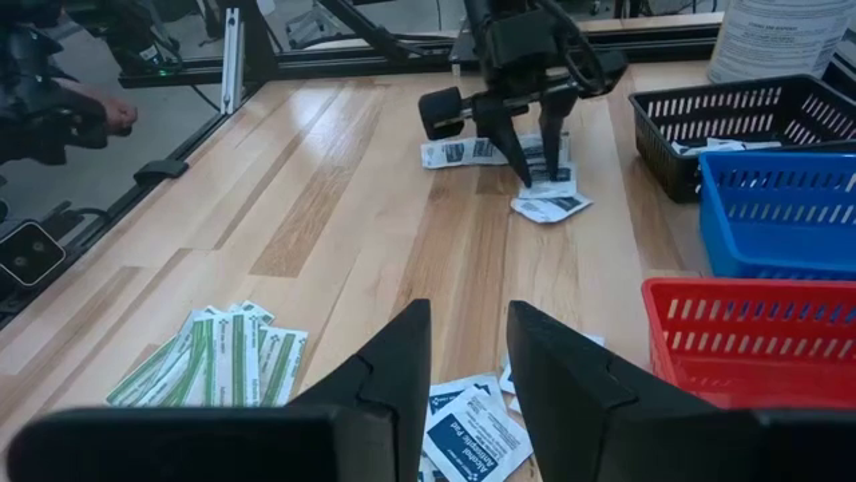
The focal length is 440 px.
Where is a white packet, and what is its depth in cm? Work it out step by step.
Pixel: (542, 212)
Edge pixels: (518, 212), (586, 206)
Apparent span = √((586 − 518)² + (212 − 206)²) = 68 px
True span ≈ 5.7 cm
Depth = focal length × true span / apparent span = 440 × 5.7 / 68 = 36.9 cm
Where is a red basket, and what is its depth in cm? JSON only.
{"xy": [753, 336], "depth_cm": 23.6}
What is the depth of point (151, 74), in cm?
72.5
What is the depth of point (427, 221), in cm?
38.1
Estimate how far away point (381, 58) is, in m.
0.642
